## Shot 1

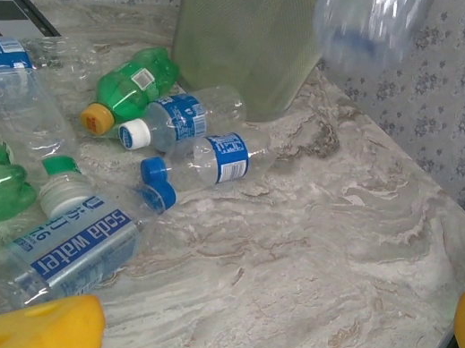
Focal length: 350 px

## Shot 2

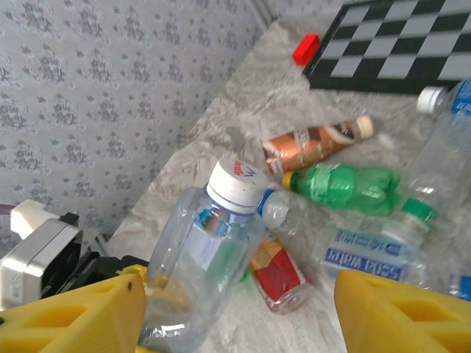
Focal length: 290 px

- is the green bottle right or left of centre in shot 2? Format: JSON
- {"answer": "right"}
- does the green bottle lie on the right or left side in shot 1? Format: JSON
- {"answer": "left"}
